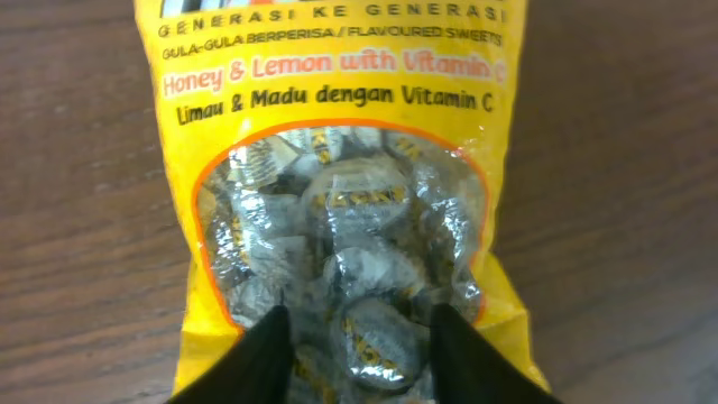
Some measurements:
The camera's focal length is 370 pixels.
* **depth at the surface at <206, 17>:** 8.1 cm
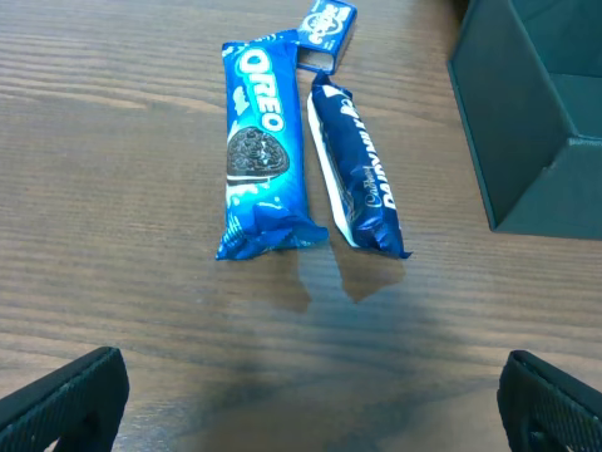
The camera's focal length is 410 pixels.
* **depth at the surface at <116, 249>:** 22.7 cm
